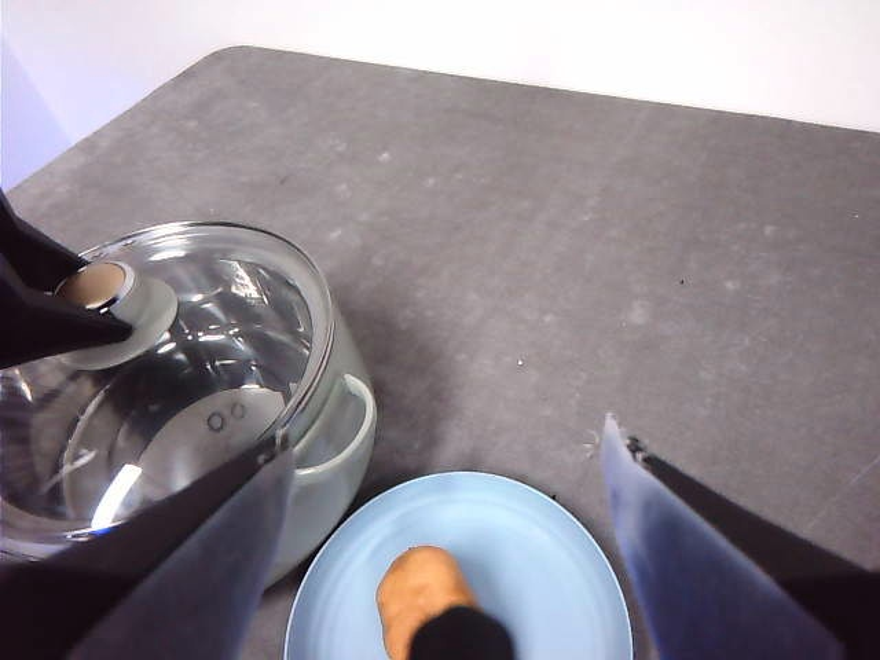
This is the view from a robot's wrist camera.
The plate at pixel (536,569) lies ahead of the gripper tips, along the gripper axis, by 7.7 in.
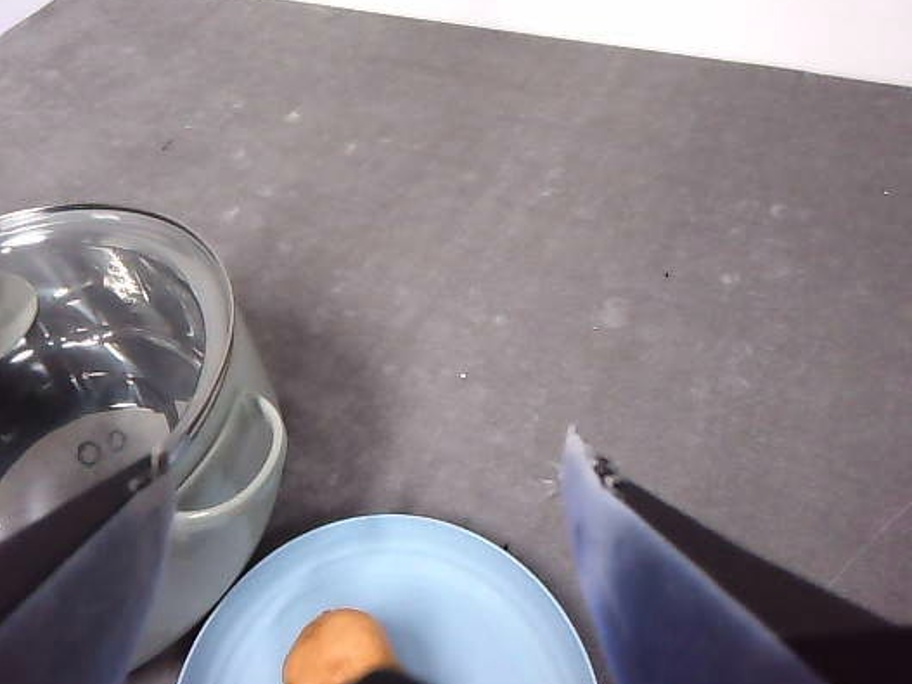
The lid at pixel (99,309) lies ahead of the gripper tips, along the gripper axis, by 13.2 in.
